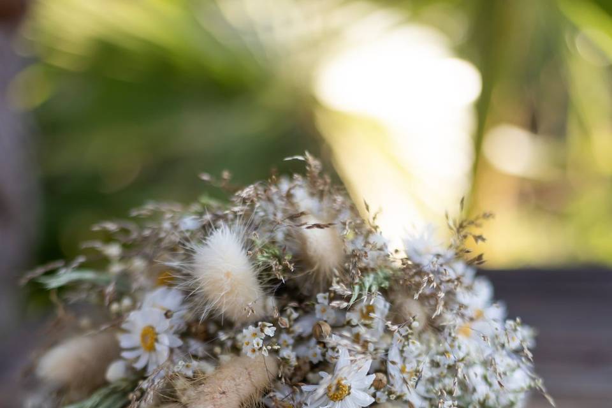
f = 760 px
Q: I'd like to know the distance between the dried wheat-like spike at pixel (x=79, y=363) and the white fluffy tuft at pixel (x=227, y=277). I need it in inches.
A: 2.9 inches.
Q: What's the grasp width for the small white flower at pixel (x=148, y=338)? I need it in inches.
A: 0.9 inches.
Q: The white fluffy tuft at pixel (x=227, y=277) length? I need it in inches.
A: 1.3 inches.
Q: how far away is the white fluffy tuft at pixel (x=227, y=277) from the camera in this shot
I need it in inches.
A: 10.2 inches.
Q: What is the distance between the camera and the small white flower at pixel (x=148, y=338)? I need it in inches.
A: 10.8 inches.
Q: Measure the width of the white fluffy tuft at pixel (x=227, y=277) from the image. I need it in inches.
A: 0.9 inches.
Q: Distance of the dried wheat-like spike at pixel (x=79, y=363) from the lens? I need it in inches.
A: 11.2 inches.
